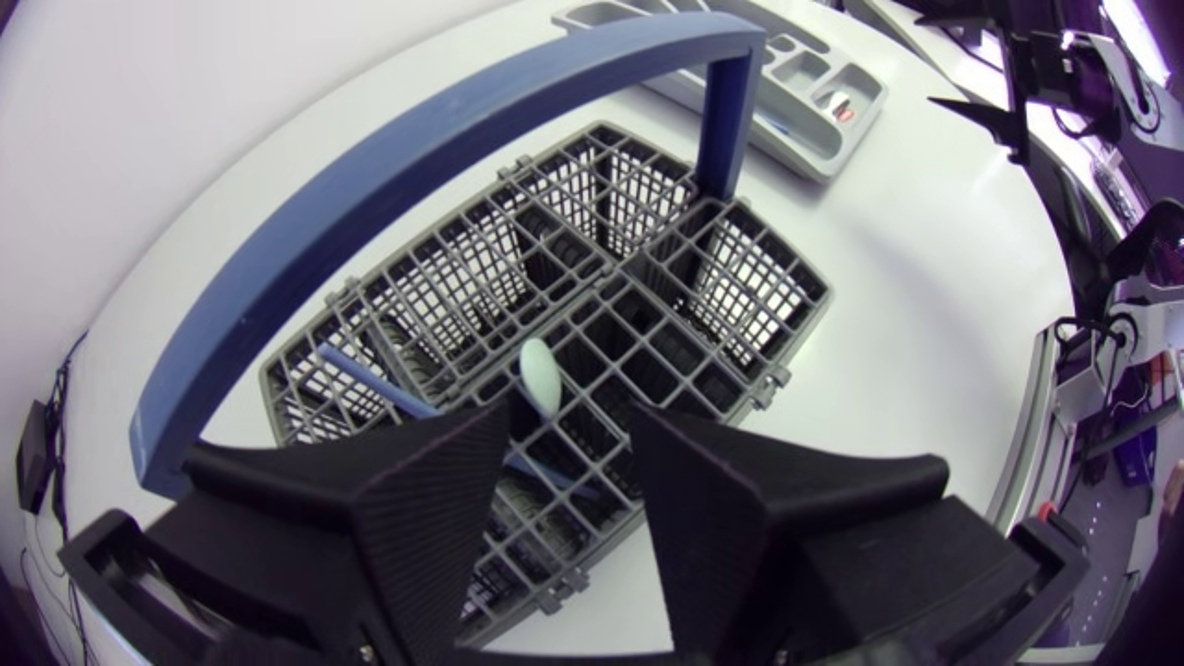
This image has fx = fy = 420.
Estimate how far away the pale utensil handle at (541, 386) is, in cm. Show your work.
True size ≈ 2.7 cm
Edge pixels: (535, 340), (546, 419)
Apparent size = √((546 − 535)² + (419 − 340)²) = 80 px
Depth = focal length × true size / apparent size = 420 × 2.7 / 80 = 14.2 cm
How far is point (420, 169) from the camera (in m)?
0.064
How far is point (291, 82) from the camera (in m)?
0.428
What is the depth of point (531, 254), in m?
0.172
